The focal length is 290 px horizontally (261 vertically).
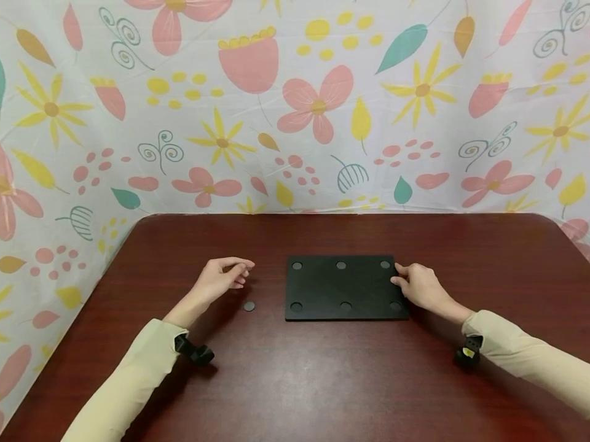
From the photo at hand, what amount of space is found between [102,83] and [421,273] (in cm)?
64.2

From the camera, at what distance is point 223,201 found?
0.71m

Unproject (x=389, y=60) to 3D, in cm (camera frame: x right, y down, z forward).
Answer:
(14.7, -27.7, 44.8)

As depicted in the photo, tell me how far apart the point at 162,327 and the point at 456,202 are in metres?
0.66

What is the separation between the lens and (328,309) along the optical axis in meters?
0.52

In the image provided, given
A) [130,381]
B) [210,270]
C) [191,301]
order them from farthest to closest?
[210,270]
[191,301]
[130,381]

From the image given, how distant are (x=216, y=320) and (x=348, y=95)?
500 mm

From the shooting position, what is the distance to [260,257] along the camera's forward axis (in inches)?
24.83

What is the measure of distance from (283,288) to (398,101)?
431 millimetres

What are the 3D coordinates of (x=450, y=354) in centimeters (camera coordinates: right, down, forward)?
(25.2, 24.0, 46.3)

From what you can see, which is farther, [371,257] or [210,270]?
[371,257]

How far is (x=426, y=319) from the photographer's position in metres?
0.51

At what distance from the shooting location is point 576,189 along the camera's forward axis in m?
0.62

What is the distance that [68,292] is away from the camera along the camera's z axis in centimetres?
50.8

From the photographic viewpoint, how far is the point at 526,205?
673 millimetres

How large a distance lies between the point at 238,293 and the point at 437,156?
502 millimetres

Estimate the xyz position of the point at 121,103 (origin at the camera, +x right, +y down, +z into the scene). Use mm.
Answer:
(-301, -227, 518)

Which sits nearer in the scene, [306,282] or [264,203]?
[306,282]

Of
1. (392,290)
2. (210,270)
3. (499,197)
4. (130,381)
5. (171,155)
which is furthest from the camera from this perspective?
(499,197)

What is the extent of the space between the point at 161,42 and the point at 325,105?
0.862 ft

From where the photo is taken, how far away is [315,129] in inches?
21.27

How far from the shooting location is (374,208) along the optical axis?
695 millimetres

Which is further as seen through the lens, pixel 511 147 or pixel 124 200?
pixel 124 200
